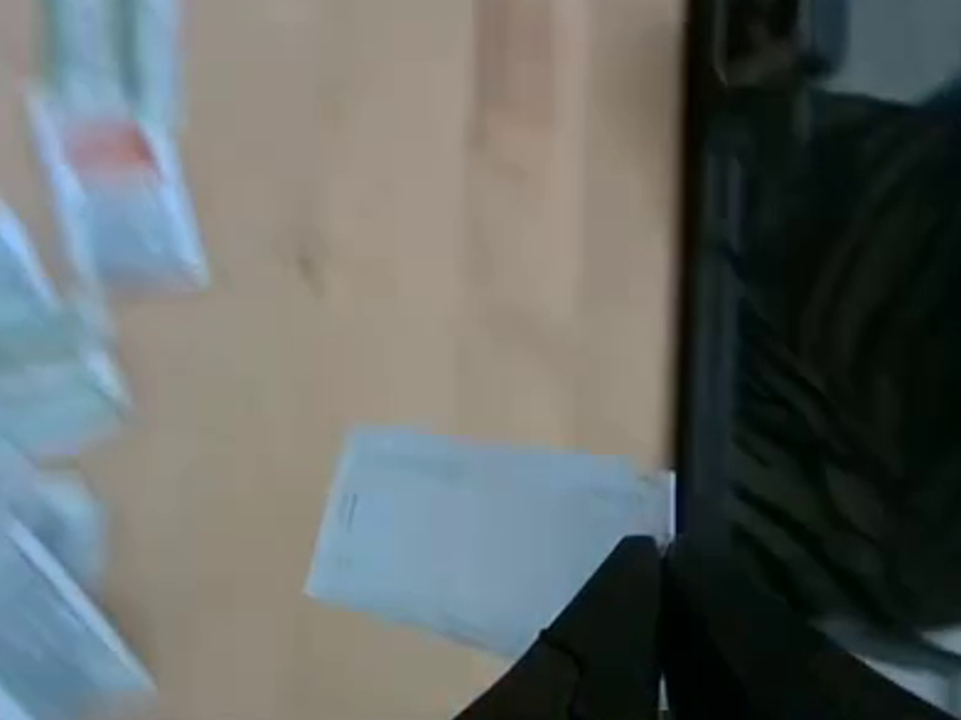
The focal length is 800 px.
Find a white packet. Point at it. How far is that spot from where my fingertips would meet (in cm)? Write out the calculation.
Where the fingertips would meet: at (631, 572), depth ≈ 11.0 cm
White packet: at (111, 158), depth ≈ 22.0 cm
Forward = object depth − fingertip depth = 22.0 − 11.0 = 11.0 cm
Right of the fingertips ≈ -13.4 cm
Down from the fingertips ≈ -9.6 cm
Straight-line distance = √(forward² + right² + down²) = √(11.0² + (-13.4)² + (-9.6)²) = 19.8 cm
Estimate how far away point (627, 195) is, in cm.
31.7
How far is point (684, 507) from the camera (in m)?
0.326
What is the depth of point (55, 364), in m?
0.208
